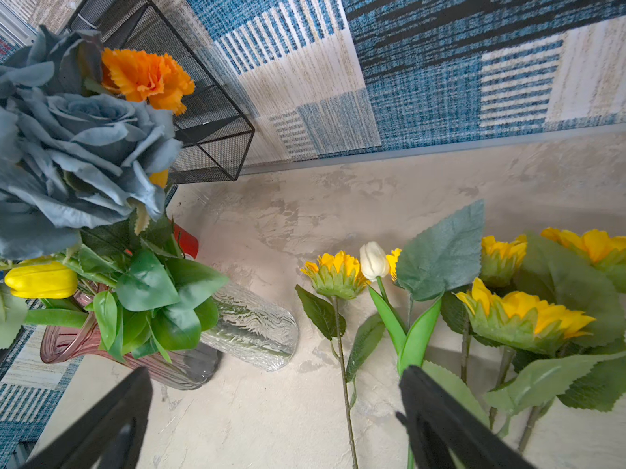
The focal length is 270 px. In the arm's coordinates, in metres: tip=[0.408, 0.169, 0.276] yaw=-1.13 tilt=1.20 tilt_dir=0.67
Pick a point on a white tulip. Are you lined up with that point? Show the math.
White tulip: at (373, 263)
Spot straight below the gripper: (405, 436)
Error right in the picture ≈ 0.017 m (measured parallel to the ground, though from here the point appears left of the landing spot)
Error up in the picture ≈ 0.155 m
Picture right, in the arm's axes = (cos(yaw), sin(yaw)) = (cos(-1.13), sin(-1.13)) = (0.427, -0.904)
Picture up, in the arm's axes = (-sin(yaw), cos(yaw)) = (0.904, 0.427)
Move = error right * picture right + error up * picture up = 0.017 * (0.427, -0.904) + 0.155 * (0.904, 0.427) = (0.147, 0.051) m
New position = tip + move = (0.408, 0.169) + (0.147, 0.051) = (0.555, 0.220) m
Distance to move = sqrt(0.147^2 + 0.051^2) = 0.156 m
Lined up (within 0.02 m)? 0.156 >= 0.02, so no
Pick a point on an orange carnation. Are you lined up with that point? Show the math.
Orange carnation: at (144, 76)
Spot straight below the gripper: (405, 436)
Error right in the picture ≈ -0.075 m
Error up in the picture ≈ 0.185 m
Picture right, in the arm's axes = (cos(yaw), sin(yaw)) = (cos(-1.13), sin(-1.13)) = (0.427, -0.904)
Picture up, in the arm's axes = (-sin(yaw), cos(yaw)) = (0.904, 0.427)
Move = error right * picture right + error up * picture up = -0.075 * (0.427, -0.904) + 0.185 * (0.904, 0.427) = (0.135, 0.147) m
New position = tip + move = (0.408, 0.169) + (0.135, 0.147) = (0.543, 0.316) m
Distance to move = sqrt(0.135^2 + 0.147^2) = 0.200 m
Lined up (within 0.02 m)? 0.200 >= 0.02, so no
